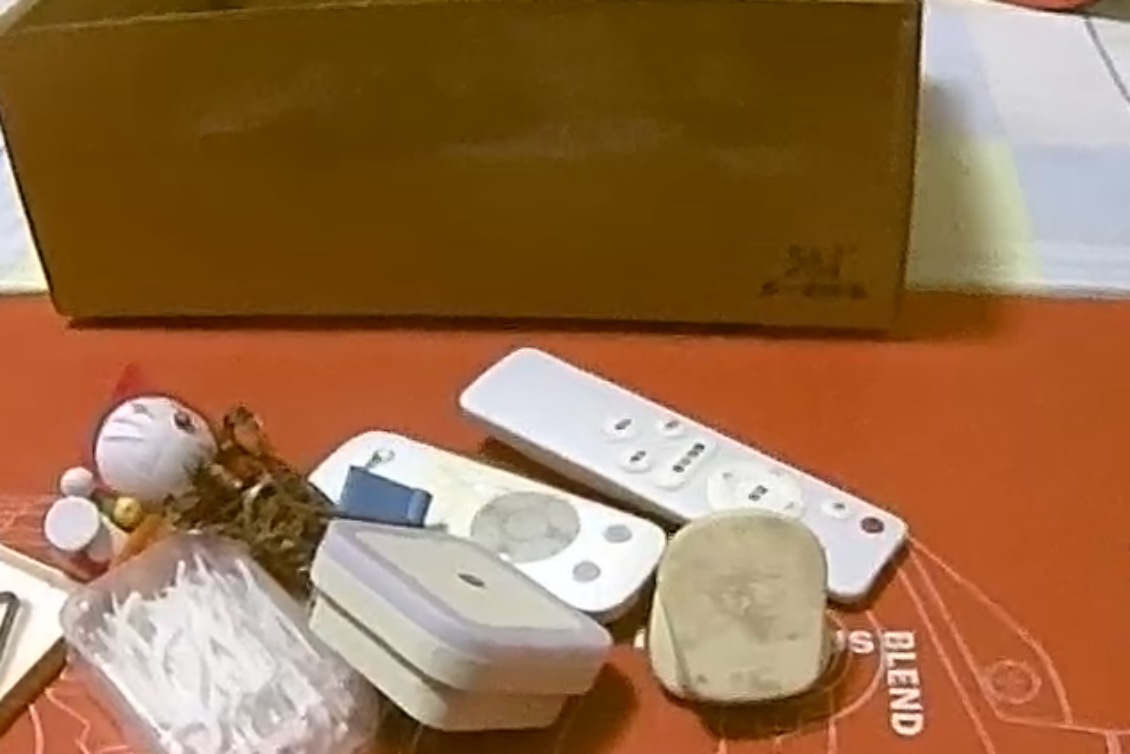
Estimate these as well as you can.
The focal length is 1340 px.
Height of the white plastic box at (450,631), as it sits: 5.6 cm
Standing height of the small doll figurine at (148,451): 4.3 cm
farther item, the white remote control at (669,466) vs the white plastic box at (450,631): the white remote control
